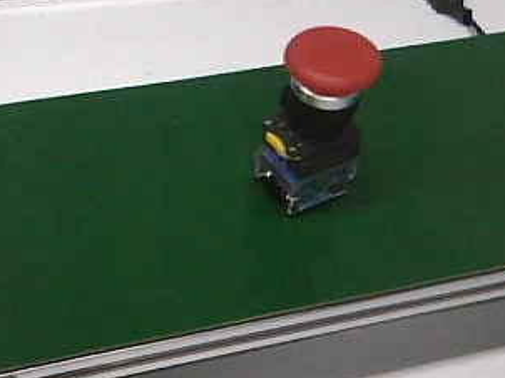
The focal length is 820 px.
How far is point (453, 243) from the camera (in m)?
0.369
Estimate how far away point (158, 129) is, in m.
0.402
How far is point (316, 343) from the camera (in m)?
0.384
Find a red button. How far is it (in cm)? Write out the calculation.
Pixel: (331, 61)
Edges: (286, 61), (382, 61)
Size in pixels = 382 - 286 = 96 px
True size ≈ 3.6 cm
Distance from the camera = focal length * true size / size in pixels = 820 * 3.6 / 96 = 30.8 cm
